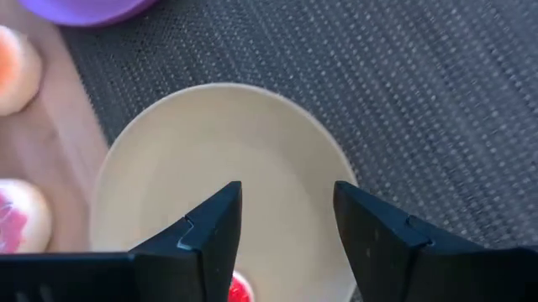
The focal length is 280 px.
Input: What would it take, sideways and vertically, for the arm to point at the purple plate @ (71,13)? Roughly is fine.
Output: 0.18 m to the left / 0.09 m up.
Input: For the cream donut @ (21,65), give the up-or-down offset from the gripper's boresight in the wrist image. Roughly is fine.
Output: 0.04 m up.
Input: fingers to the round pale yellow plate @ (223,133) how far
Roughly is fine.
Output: Approximately 0.11 m.
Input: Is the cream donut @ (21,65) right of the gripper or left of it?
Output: Left.
